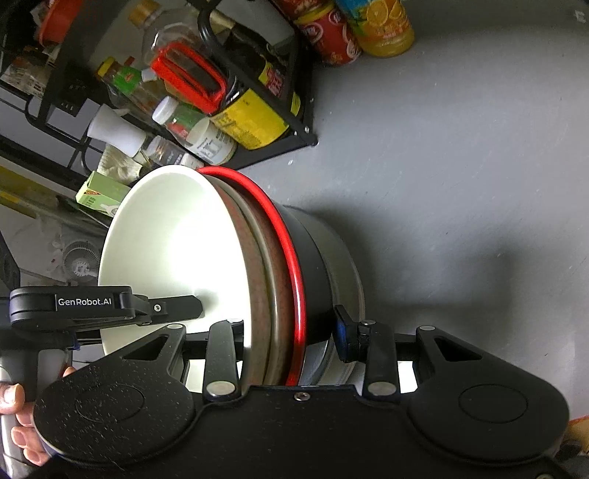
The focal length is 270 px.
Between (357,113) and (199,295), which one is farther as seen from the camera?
(357,113)

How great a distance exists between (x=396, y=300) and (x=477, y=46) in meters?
0.32

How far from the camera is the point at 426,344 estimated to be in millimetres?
75

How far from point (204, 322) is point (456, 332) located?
185 mm

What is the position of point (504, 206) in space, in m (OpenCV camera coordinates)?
(0.164, -0.029, 0.178)

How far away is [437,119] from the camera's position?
231 mm

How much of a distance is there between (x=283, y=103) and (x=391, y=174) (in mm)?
130

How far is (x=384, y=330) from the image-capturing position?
0.295 feet

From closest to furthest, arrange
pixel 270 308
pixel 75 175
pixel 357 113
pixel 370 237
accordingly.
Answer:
pixel 270 308, pixel 370 237, pixel 357 113, pixel 75 175

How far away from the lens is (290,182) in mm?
312

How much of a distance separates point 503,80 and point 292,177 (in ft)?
0.90

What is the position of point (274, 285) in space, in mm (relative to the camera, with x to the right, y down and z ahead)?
(-11, 16, 104)

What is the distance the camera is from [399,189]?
0.24 metres

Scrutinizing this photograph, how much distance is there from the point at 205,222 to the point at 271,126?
17.4cm

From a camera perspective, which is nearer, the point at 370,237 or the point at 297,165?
the point at 370,237

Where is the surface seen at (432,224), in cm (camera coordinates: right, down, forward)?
(10.8, -1.5, 21.0)

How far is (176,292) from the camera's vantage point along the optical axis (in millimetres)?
183

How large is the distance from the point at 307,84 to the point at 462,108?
0.21m

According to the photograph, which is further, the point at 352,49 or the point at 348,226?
the point at 352,49

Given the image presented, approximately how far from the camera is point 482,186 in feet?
0.63

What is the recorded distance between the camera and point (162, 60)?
0.20 m

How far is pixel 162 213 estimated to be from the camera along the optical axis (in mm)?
160

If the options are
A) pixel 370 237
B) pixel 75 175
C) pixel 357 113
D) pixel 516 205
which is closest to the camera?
pixel 516 205
